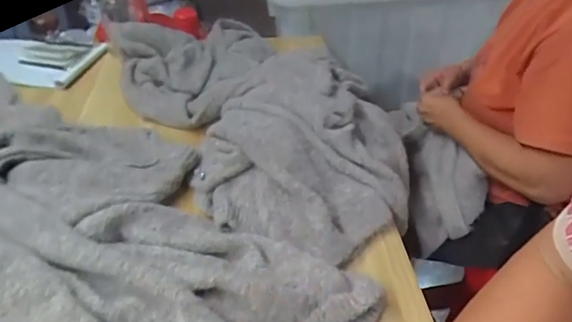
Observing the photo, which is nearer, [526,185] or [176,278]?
[176,278]

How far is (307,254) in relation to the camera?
597mm

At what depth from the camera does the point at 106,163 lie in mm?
709

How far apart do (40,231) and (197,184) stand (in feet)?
0.747

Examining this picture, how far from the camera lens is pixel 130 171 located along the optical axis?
0.690m

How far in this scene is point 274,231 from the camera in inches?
24.86

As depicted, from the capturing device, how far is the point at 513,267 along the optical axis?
0.349 m

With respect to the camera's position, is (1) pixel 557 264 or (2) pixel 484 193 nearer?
(1) pixel 557 264

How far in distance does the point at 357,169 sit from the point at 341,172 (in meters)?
0.026

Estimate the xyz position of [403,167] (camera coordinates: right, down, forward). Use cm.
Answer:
(20.2, 1.2, 78.3)

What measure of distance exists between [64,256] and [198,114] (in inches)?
15.20

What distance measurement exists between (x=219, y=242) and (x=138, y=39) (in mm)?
558

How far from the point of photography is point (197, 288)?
507 millimetres

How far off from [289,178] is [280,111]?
137 millimetres

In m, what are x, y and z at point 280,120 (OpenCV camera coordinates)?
(-0.009, -0.066, 0.730)

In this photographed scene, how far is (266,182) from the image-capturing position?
26.01 inches

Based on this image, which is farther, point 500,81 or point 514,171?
point 500,81

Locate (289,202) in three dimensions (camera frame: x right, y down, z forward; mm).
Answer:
(5, 59, 649)

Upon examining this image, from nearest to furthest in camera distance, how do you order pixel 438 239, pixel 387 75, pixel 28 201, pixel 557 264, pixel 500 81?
pixel 557 264 → pixel 28 201 → pixel 500 81 → pixel 438 239 → pixel 387 75

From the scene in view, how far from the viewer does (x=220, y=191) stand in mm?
685

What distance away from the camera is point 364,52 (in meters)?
1.235

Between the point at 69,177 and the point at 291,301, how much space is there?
37.2cm

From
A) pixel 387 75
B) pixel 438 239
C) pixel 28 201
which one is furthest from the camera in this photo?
pixel 387 75
